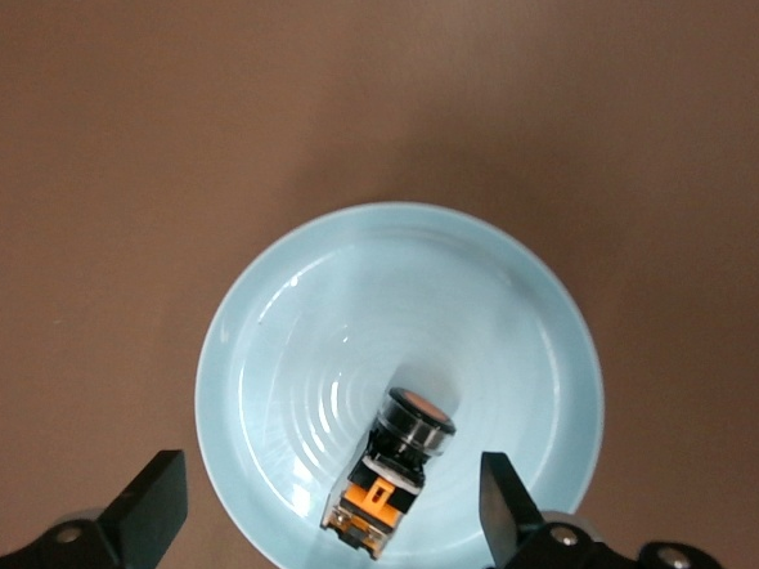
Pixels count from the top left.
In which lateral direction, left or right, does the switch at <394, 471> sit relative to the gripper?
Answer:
Right
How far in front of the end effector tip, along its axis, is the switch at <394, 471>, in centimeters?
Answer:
4.6 centimeters
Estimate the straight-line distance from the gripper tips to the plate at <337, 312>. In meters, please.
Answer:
0.092 meters
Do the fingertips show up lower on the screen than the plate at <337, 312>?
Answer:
Yes
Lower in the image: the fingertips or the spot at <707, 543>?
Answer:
The spot at <707, 543>
